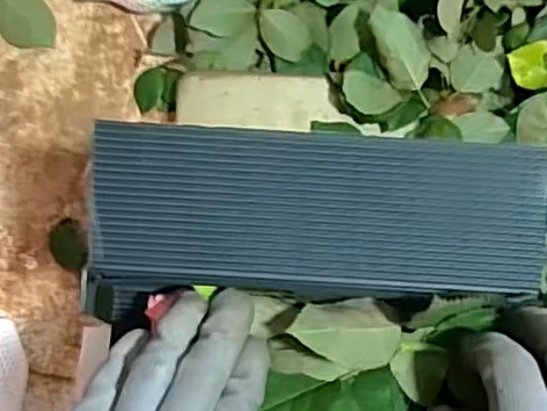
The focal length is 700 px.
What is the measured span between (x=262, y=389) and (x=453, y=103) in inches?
10.98

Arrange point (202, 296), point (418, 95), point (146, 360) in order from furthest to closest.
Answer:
point (418, 95) > point (202, 296) > point (146, 360)

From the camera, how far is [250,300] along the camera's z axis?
34.5cm

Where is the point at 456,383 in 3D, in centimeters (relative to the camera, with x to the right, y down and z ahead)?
(9.4, 9.2, 36.0)

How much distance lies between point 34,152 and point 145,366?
25.6 cm

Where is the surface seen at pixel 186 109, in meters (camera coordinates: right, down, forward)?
(-0.062, -0.067, 0.495)

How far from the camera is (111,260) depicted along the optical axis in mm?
322

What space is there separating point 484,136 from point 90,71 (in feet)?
0.951

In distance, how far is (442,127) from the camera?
50.2 centimetres

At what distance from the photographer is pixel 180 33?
510 mm

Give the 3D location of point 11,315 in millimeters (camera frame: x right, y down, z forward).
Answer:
(-184, 77, 480)

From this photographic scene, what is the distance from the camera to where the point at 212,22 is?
498 millimetres

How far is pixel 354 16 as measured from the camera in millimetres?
494

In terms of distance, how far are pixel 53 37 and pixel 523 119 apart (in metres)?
0.345

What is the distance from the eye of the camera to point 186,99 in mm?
498

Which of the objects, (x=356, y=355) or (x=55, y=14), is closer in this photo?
(x=356, y=355)

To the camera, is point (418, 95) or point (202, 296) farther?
point (418, 95)

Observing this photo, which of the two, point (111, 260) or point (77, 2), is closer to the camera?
point (111, 260)

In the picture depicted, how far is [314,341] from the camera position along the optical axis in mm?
326

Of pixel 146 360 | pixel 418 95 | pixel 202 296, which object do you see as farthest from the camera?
pixel 418 95

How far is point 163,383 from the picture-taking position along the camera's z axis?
30.1 centimetres

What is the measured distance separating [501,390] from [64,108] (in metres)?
0.361

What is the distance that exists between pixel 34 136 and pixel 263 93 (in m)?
0.170
